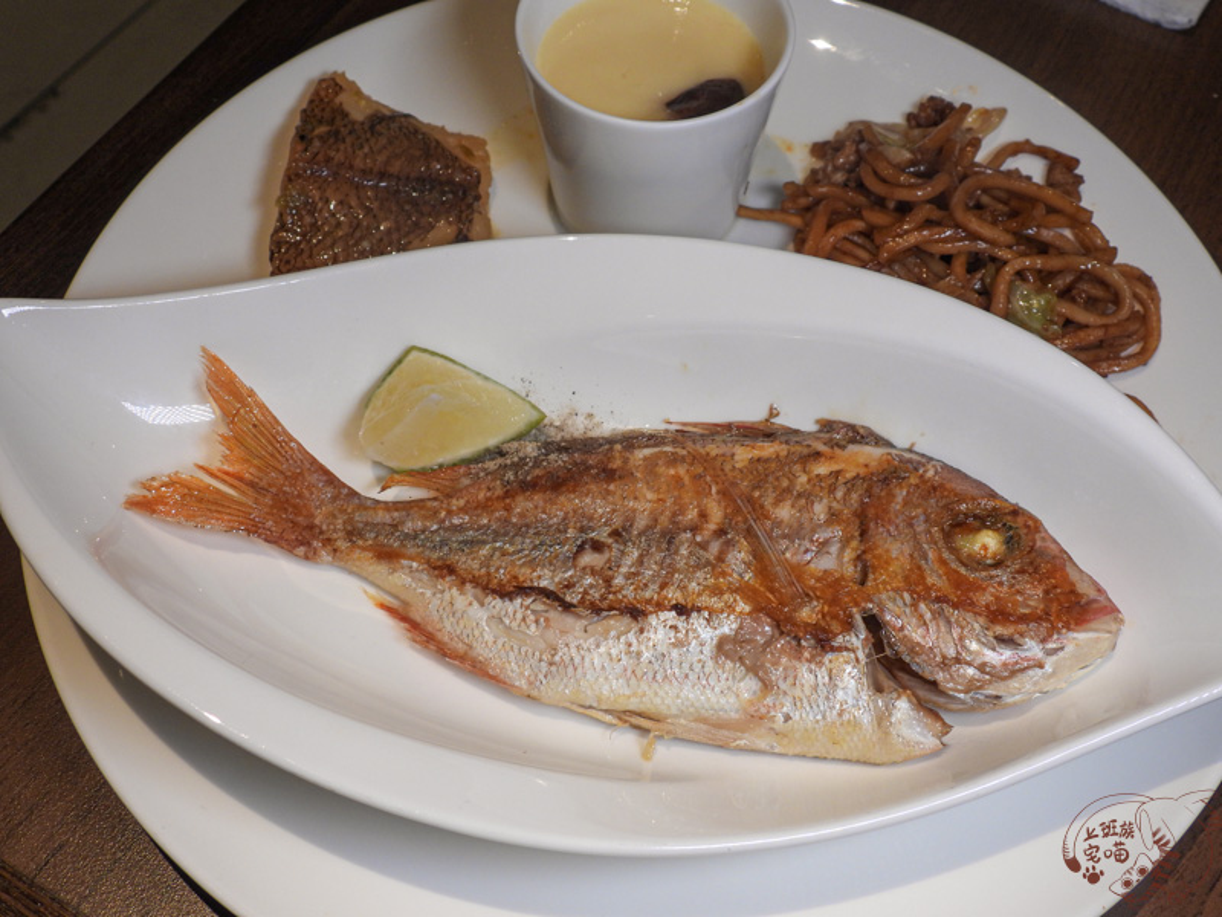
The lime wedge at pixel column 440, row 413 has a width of 26 mm.
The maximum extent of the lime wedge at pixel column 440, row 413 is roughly 41 mm.
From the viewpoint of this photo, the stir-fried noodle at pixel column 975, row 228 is 362 mm away.
